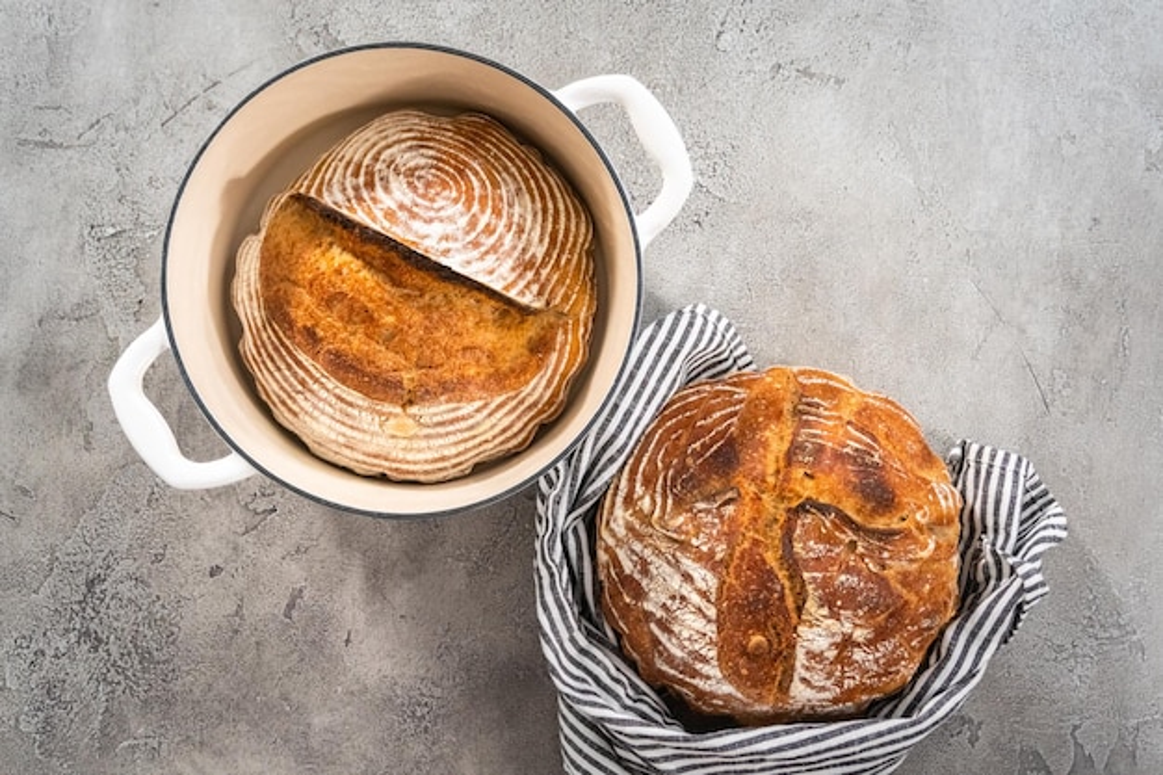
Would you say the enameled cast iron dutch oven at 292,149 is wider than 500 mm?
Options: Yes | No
No
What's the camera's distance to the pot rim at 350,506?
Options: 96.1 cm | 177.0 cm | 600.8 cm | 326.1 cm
96.1 cm
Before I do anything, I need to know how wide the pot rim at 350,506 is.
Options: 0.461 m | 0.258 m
0.258 m
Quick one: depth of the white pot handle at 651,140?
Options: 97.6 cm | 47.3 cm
97.6 cm
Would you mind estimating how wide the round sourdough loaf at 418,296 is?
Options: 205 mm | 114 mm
205 mm
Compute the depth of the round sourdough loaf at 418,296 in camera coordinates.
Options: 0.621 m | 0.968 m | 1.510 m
0.968 m
